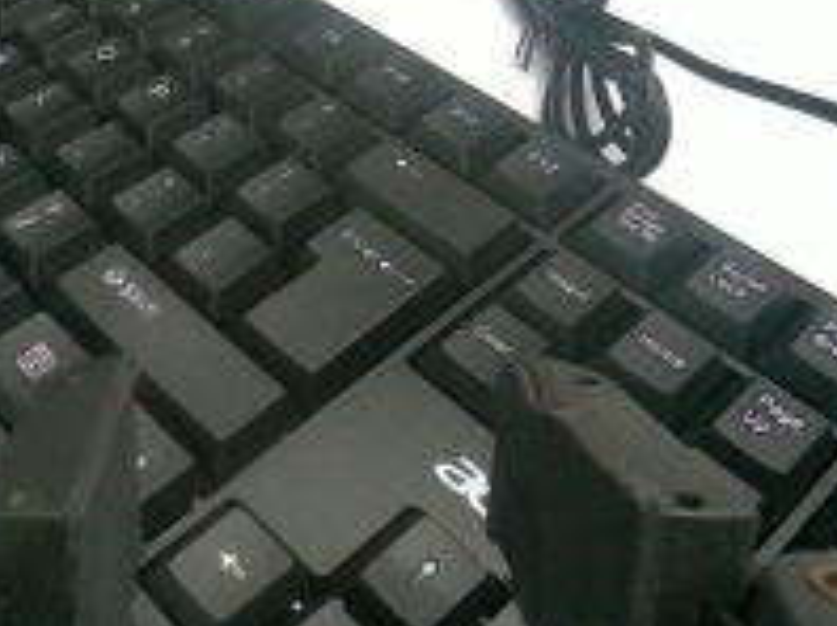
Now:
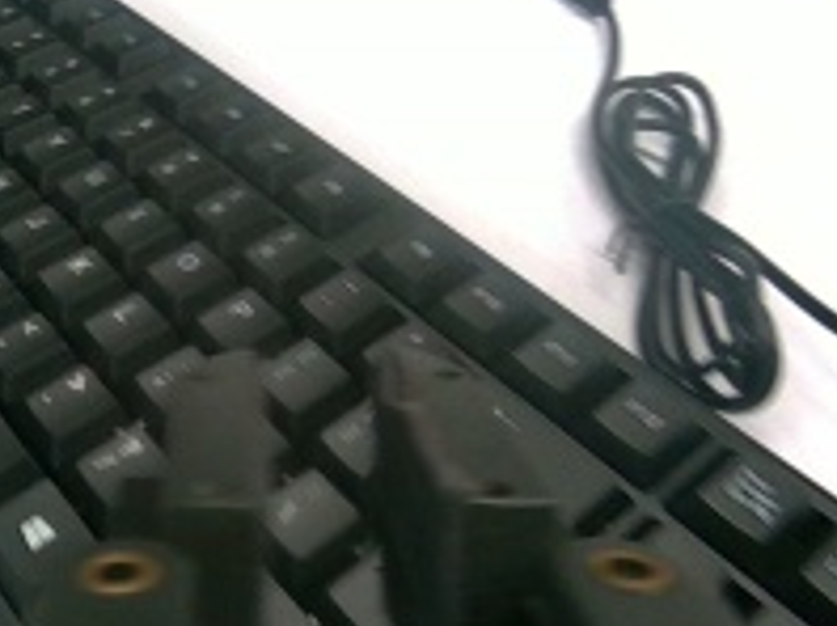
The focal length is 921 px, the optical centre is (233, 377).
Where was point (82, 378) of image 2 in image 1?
[4, 154]
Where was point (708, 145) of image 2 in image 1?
out of view
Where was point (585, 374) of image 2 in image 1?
[488, 133]
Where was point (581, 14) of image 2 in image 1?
out of view
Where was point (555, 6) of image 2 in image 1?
out of view
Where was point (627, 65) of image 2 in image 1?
out of view
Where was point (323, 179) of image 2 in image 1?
out of view
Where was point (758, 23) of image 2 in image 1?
out of view
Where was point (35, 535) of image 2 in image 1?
out of view
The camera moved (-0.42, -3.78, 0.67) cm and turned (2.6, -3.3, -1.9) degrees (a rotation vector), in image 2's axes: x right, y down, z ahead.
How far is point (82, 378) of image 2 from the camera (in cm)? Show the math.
Match in image 1: (4, 154)
Lens distortion: small
With the camera's turn undone = (4, 154) rotated by (-2.6, 3.3, 1.9) degrees = (68, 194)
Disparity in y = 194 − 378 = -184 px
Pixels from centre = 194 − 377 = -183 px
Depth = (focal length × move down − pixels from centre × move ahead) ÷ disparity = (921 × (-3.78) − (-183) × 0.67) ÷ (-184) = (-3481.38 − (-122.61)) ÷ (-184) = -3358.77 ÷ (-184) = 18.3 cm
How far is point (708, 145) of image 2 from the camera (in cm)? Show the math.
Match in image 1: out of view, so can't triangulate
Estimated depth ≈ 23.5 cm
